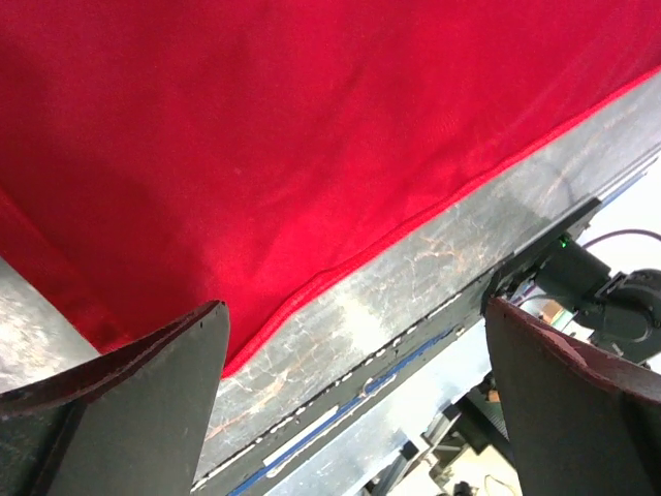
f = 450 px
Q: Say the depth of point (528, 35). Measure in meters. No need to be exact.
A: It's 0.18 meters away.
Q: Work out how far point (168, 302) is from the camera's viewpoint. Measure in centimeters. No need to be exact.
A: Somewhere near 15 centimeters.
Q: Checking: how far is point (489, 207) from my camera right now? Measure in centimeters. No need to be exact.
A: The depth is 29 centimeters.
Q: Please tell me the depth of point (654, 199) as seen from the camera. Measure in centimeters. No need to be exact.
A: Point (654, 199) sits about 65 centimeters away.
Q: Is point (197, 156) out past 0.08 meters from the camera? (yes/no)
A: yes
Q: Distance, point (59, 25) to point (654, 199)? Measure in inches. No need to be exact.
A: Approximately 31 inches.
